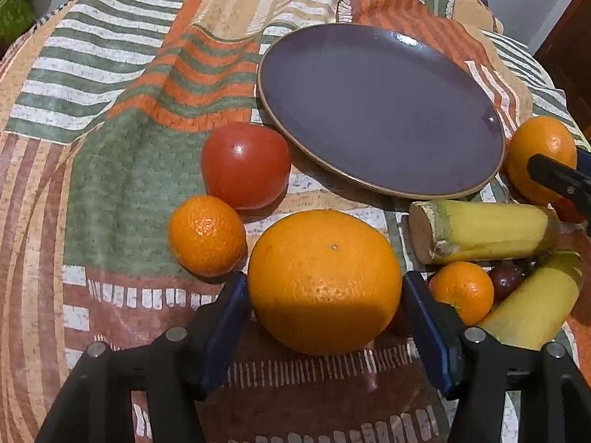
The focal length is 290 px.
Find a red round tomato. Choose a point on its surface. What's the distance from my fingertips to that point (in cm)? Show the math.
Where the fingertips would meet: at (327, 278), depth ≈ 13.1 cm
Red round tomato: at (245, 159), depth ≈ 12.9 cm
Ahead = object depth - fingertip depth = 12.9 - 13.1 = -0.2 cm
Right of the fingertips ≈ -3.7 cm
Down from the fingertips ≈ -5.4 cm
Straight-line distance = √(ahead² + right² + down²) = √((-0.2)² + (-3.7)² + (-5.4)²) = 6.5 cm
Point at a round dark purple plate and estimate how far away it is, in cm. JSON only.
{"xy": [372, 103], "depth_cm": 20.7}
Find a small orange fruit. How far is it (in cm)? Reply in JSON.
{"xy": [460, 284], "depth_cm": 12.4}
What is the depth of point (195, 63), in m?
0.198
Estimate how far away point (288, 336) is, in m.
0.098
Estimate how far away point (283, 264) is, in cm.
9.8
